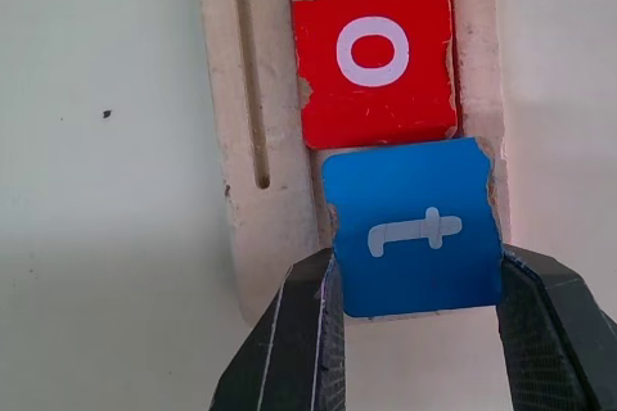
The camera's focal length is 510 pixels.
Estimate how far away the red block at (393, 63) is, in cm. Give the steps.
Real size ≈ 3.0 cm
Edge pixels: (299, 70), (451, 59)
Size in pixels = √((451 − 299)² + (70 − 59)²) = 152 px
Distance from the camera = focal length × real size / size in pixels = 510 × 3.0 / 152 = 10.1 cm
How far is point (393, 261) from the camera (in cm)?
9.2
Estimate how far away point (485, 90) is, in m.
0.10
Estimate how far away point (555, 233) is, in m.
0.11
